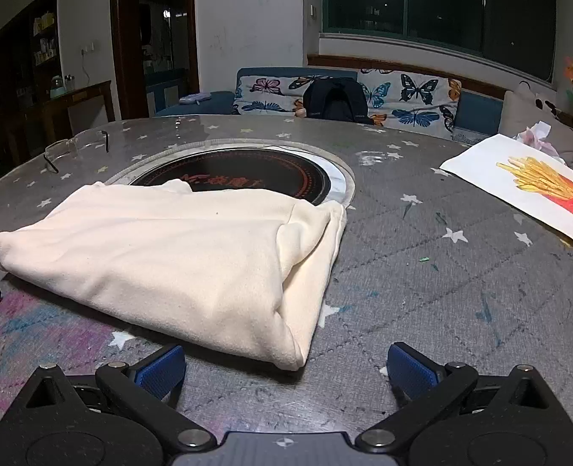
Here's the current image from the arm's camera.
From the camera's point of view, which is nearer: the spot at pixel x=362, y=145 or the spot at pixel x=344, y=344?
Answer:
The spot at pixel x=344, y=344.
From the camera's point of view, which is nearer: the spot at pixel x=278, y=82 or the spot at pixel x=374, y=34?
Answer:
The spot at pixel x=278, y=82.
From the camera's point of view, which is nearer: the spot at pixel x=482, y=119 or the spot at pixel x=327, y=366?
Answer:
The spot at pixel x=327, y=366.
how far away is the spot at pixel x=481, y=196 from the camera in this shot
Answer:
Around 32.4 centimetres.
What's the spatial distance between the spot at pixel x=481, y=196 and the spot at pixel x=374, y=34?
Answer:
Around 247.7 centimetres.
How far apart are the spot at pixel x=482, y=119 and the spot at pixel x=278, y=82 in real space, point to point?
Answer:
Around 125.4 centimetres.
